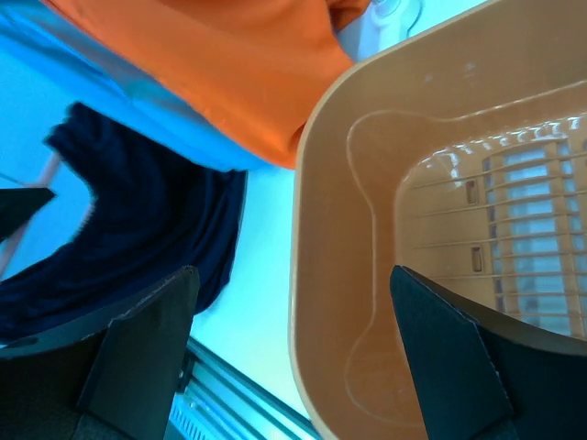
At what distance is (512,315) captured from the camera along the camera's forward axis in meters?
0.30

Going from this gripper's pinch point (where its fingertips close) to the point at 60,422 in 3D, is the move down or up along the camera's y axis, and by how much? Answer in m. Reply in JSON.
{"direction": "down", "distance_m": 0.017}

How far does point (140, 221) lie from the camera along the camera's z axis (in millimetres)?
473

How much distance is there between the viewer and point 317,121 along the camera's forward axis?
28.0 centimetres

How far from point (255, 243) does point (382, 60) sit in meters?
0.35

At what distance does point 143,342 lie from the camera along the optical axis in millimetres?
96

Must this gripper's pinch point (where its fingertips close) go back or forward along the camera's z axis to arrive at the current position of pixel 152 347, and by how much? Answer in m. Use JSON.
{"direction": "back", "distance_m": 0.048}

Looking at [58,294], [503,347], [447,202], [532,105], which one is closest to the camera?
[503,347]

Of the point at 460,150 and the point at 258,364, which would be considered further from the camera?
the point at 258,364

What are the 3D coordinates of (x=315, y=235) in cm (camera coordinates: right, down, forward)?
(1.3, 0.8, 27.1)

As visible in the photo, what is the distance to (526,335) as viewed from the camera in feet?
0.25

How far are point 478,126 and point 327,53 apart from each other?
7.89 inches

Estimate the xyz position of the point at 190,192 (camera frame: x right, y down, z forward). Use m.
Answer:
(-0.163, -0.049, 0.548)

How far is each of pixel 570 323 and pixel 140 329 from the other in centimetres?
31.1

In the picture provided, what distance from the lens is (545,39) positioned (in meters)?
0.23

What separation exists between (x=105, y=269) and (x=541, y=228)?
0.48m

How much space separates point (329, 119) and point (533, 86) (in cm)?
15.8

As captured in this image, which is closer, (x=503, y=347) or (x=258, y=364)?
(x=503, y=347)

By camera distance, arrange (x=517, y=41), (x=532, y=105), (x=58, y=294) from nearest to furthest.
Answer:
(x=517, y=41)
(x=532, y=105)
(x=58, y=294)

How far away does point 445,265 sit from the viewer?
33.9 centimetres

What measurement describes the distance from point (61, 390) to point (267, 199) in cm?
49.9

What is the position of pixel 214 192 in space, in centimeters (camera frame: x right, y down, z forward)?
(-13.0, -4.8, 56.0)

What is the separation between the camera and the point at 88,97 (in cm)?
34.1

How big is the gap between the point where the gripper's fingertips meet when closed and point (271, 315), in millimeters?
371

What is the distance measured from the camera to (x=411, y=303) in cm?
12.2

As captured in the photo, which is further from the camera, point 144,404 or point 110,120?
point 110,120

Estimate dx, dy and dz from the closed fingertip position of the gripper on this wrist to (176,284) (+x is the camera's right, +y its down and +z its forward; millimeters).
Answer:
(-39, 1, -27)
